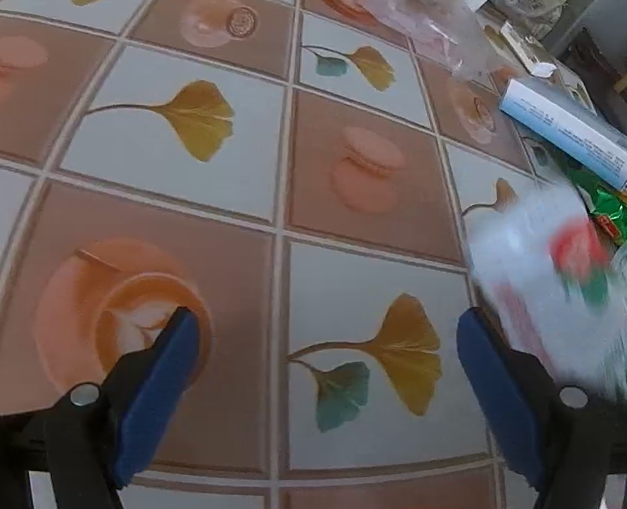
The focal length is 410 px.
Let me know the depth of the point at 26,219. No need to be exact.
Approx. 12 cm
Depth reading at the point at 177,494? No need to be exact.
Approx. 10 cm
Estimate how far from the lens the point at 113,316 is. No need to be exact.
Approx. 12 cm
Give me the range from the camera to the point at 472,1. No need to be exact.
Approx. 38 cm
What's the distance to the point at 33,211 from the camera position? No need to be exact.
Approx. 12 cm
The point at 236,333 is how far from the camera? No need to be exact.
Approx. 14 cm
